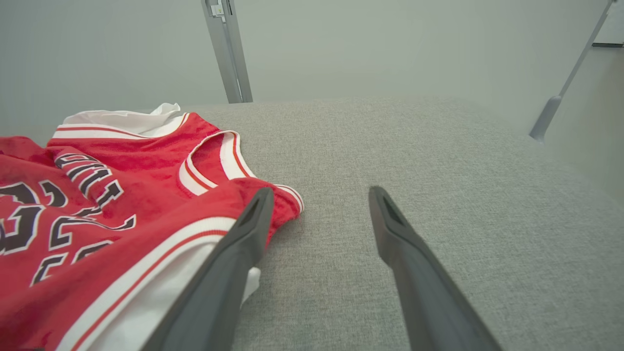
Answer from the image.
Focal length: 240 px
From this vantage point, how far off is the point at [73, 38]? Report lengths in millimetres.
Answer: 591 millimetres
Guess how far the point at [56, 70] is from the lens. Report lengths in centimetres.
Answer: 63.9 centimetres
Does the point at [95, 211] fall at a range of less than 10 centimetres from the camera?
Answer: No
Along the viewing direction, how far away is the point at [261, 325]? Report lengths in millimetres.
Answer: 145 millimetres
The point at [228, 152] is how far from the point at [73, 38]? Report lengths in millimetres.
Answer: 708 millimetres
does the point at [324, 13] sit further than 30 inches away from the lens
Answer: No
